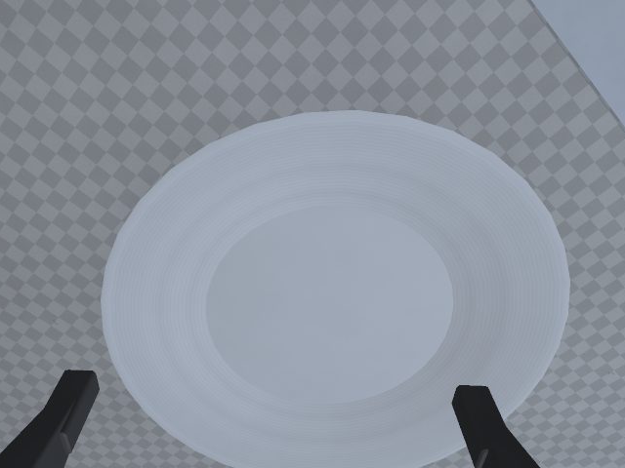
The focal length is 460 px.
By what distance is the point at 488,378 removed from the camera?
0.264m

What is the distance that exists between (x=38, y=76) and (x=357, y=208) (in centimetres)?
15.2

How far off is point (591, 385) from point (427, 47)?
0.746 ft

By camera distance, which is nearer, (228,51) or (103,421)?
(228,51)

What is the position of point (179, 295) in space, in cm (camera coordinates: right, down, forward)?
(-6.9, 3.2, 23.6)

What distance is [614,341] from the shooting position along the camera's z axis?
0.275m

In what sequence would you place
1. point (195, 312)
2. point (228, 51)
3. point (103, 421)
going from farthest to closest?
point (103, 421), point (195, 312), point (228, 51)

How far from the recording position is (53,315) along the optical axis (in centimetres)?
24.9

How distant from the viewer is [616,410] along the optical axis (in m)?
0.302

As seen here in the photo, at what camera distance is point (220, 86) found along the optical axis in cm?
19.7

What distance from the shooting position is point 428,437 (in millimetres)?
282

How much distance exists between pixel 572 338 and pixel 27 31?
31.2cm

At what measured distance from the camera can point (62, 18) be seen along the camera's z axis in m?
0.181

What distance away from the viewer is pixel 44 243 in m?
0.228

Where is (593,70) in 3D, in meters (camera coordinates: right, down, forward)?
(0.618, -0.362, 1.072)

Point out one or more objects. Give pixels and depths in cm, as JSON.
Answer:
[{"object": "plate", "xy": [333, 292], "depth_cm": 24.5}]

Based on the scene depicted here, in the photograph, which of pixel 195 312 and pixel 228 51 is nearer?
pixel 228 51

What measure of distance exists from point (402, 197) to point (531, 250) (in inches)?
2.54
